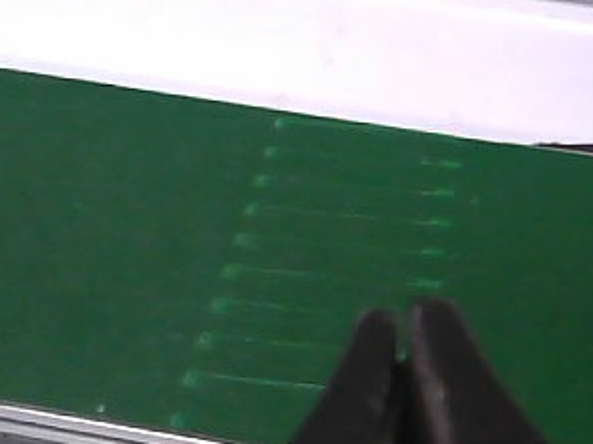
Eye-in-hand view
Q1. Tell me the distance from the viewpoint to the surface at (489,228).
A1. around 37.7 cm

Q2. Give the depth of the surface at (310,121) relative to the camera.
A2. around 41.4 cm

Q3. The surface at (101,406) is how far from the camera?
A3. around 34.4 cm

